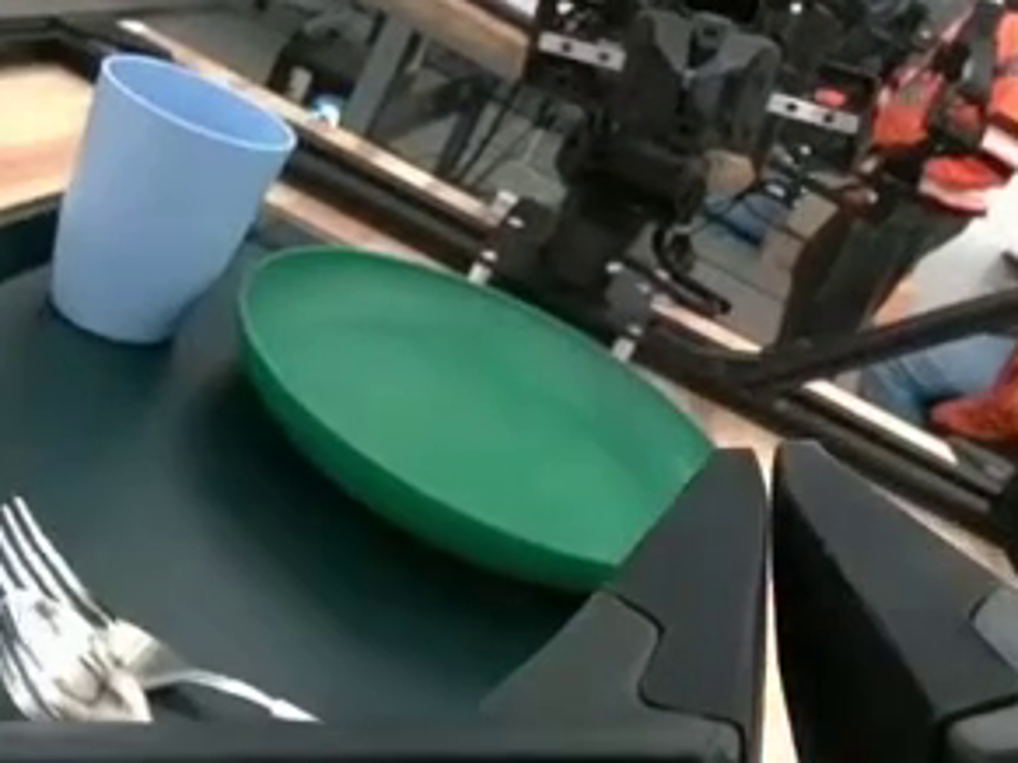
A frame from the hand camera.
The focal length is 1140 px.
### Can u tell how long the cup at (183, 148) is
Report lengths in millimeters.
113

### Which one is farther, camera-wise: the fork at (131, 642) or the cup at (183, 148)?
cup

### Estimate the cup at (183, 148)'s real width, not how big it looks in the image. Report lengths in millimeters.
68

